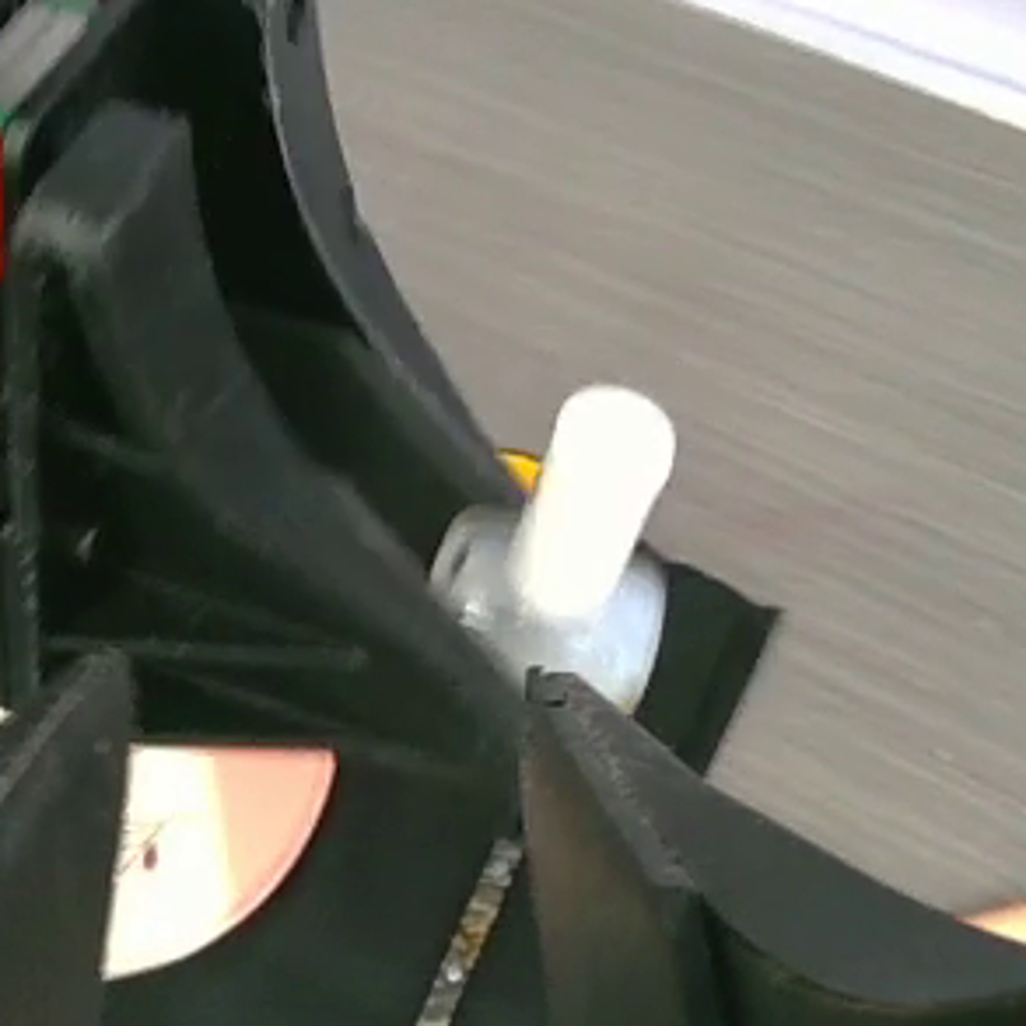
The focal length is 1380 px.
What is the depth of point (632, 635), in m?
0.195
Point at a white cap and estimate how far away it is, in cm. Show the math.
Pixel: (607, 463)
Edge pixels: (537, 486), (642, 525)
Apparent span = sqrt((642 - 537)**2 + (525 - 486)**2) = 112 px
Physical span ~ 1.4 cm
Depth = focal length * physical span / apparent span = 1380 * 1.4 / 112 = 17.2 cm
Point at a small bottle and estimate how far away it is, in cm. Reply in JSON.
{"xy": [555, 583], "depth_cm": 18.5}
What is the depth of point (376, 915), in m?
0.569
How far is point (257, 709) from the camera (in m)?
0.205
